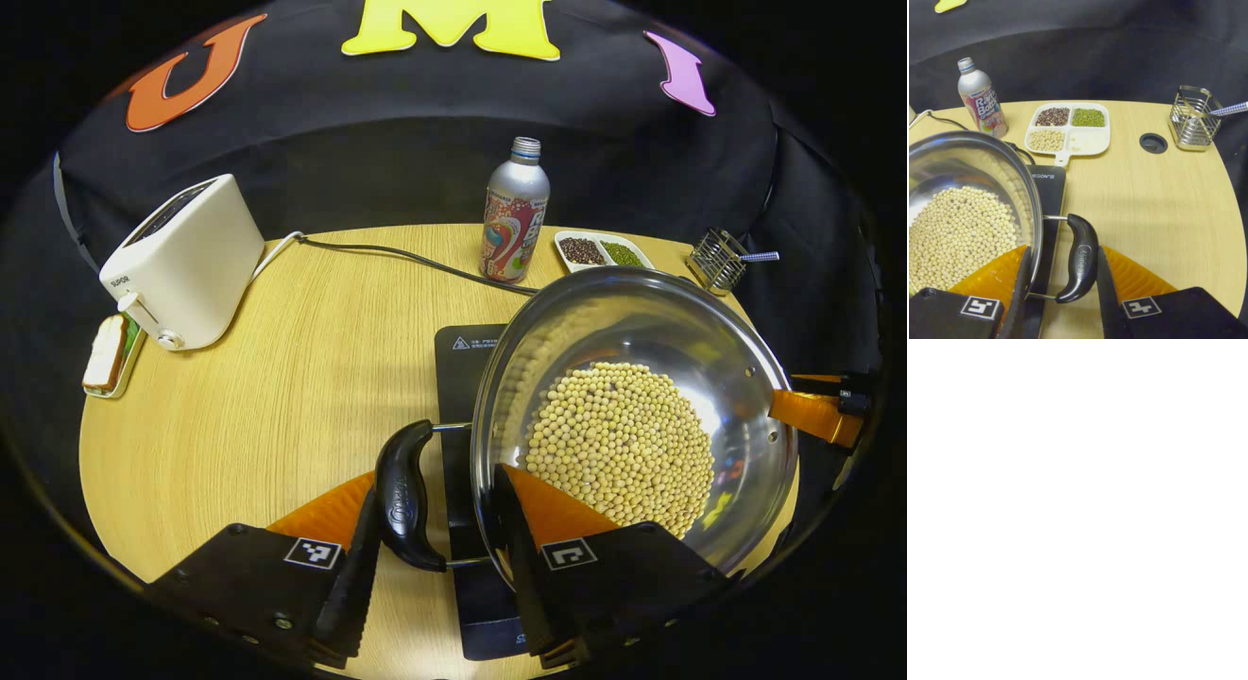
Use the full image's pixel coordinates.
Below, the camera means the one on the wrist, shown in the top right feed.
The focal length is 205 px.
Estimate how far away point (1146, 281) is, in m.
0.083
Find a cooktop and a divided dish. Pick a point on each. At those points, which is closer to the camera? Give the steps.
Cooktop: at (1048, 190), depth: about 25.2 cm
Divided dish: at (1070, 128), depth: about 36.9 cm
Compare the depths: 25.2 < 36.9
Answer: cooktop
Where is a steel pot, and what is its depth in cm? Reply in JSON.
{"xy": [932, 160], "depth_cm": 22.4}
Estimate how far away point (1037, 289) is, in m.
0.175
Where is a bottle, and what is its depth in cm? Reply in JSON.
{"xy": [980, 99], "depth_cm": 32.2}
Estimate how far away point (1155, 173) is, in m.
0.292
